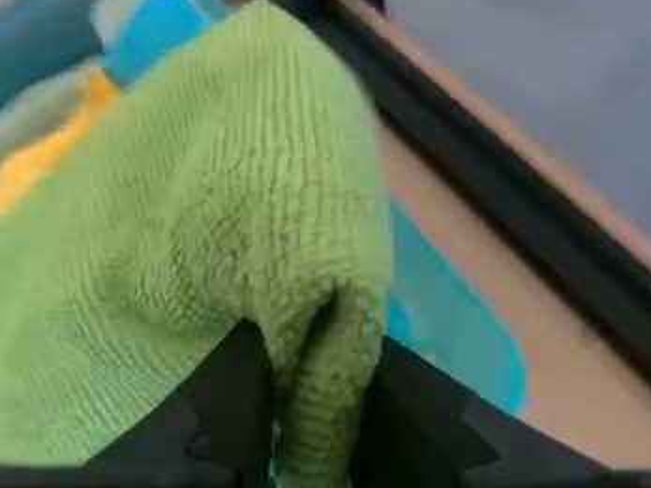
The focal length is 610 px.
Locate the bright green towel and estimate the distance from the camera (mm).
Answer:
(184, 239), 114 mm

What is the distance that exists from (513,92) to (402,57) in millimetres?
1063

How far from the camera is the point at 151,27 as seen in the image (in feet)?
0.670

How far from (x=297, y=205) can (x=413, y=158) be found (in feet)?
0.553

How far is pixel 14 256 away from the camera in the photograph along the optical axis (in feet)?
0.541

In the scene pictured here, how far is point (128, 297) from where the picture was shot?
12.7cm

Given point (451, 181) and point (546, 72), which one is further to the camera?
point (546, 72)

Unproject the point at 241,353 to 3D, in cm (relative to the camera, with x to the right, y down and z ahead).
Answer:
(-1.3, 1.7, 9.1)

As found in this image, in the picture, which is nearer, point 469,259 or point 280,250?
point 280,250

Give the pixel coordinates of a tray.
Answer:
[464,340]

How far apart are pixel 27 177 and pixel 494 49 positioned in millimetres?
1248

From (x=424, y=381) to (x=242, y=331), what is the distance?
1.30 inches

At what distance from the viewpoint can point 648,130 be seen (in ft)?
3.812

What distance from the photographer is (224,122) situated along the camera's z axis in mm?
115

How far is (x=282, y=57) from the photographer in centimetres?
11.7

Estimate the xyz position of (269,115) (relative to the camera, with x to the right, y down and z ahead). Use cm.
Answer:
(-1.0, -2.3, 10.9)

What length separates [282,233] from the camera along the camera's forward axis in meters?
0.095

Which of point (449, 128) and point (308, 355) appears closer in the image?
point (308, 355)

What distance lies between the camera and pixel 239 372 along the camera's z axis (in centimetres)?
8.5
